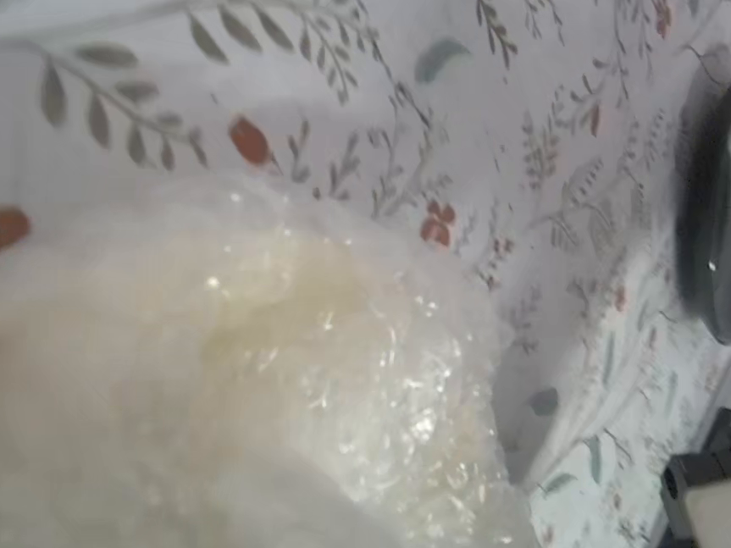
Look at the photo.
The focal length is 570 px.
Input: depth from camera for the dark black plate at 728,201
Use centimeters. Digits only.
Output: 32.8
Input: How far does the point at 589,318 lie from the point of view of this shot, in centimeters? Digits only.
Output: 24.8
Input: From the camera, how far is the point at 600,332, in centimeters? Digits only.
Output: 25.8
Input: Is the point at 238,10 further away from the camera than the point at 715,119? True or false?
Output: false
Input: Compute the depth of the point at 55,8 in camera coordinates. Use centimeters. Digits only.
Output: 8.5
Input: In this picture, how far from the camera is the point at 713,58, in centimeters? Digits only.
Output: 33.0
